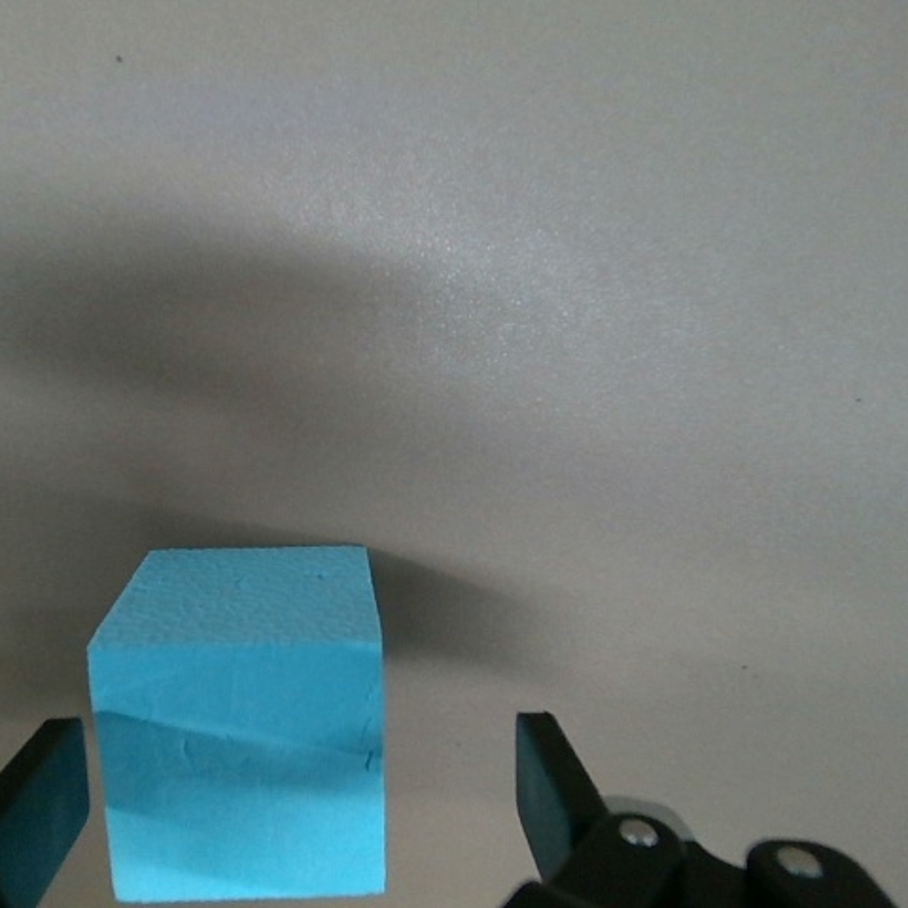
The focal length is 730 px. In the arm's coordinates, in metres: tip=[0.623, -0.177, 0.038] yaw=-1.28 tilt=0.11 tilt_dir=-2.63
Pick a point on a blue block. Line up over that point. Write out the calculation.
Blue block: at (239, 680)
Where the gripper would land: (302, 723)
Offset right in the image ≈ -0.012 m
Offset up in the image ≈ 0.020 m
Image right, in the arm's axes = (cos(yaw), sin(yaw)) = (cos(-1.28), sin(-1.28)) = (0.287, -0.958)
Image up, in the arm's axes = (-sin(yaw), cos(yaw)) = (0.958, 0.287)
Move = offset right * image right + offset up * image up = -0.012 * (0.287, -0.958) + 0.020 * (0.958, 0.287) = (0.016, 0.017) m
New position = tip + move = (0.623, -0.177) + (0.016, 0.017) = (0.639, -0.160) m
Distance to move = sqrt(0.016^2 + 0.017^2) = 0.023 m
Lined up before the move (within 0.02 m)? 0.023 >= 0.02, so no
